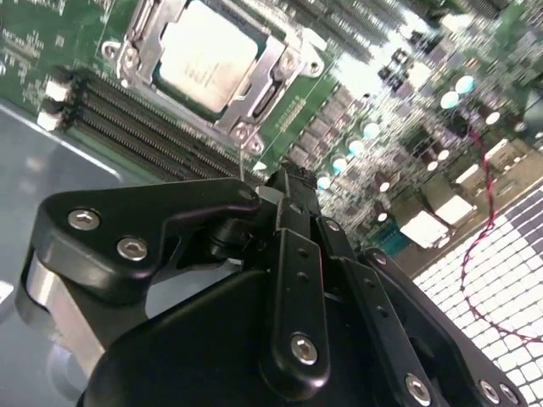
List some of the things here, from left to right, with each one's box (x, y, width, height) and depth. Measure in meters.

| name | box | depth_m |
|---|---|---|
| green circuit board | [0, 0, 338, 173] | 0.178 |
| black memory slot | [80, 71, 183, 114] | 0.203 |
| silver CPU processor | [102, 0, 223, 154] | 0.172 |
| white metal grid | [415, 188, 128, 219] | 0.151 |

